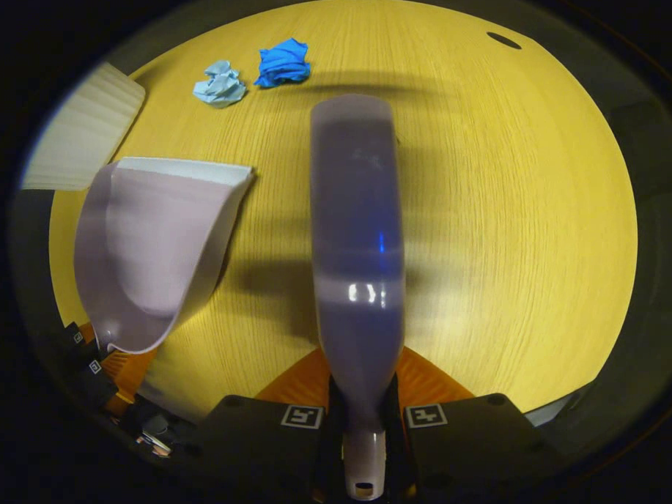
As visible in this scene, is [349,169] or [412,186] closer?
[349,169]

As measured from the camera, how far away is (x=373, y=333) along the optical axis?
0.306 feet

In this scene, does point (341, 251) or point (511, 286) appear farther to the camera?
point (511, 286)

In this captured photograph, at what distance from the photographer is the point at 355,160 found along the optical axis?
9.5 centimetres

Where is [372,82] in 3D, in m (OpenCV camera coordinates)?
(0.023, -0.146, 0.131)

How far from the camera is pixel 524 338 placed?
133 millimetres

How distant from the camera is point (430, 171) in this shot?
13.3cm

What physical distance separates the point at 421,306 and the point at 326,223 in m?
0.090

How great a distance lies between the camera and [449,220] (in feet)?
0.440

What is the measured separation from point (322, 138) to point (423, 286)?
0.372ft

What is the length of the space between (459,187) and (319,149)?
9.3cm

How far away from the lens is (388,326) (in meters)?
0.095

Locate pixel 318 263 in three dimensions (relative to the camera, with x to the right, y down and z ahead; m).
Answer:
(-0.008, 0.006, 0.102)

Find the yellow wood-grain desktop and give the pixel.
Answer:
(510, 204)

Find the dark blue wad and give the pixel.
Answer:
(283, 61)

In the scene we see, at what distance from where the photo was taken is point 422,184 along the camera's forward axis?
0.441 feet

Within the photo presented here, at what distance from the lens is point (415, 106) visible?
130mm

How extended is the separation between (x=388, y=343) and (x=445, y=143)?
14.3 centimetres

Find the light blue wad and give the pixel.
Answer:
(220, 84)

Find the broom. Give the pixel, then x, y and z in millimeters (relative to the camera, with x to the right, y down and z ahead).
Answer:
(356, 225), at (8, -12, 94)

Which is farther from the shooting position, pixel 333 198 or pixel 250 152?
pixel 250 152
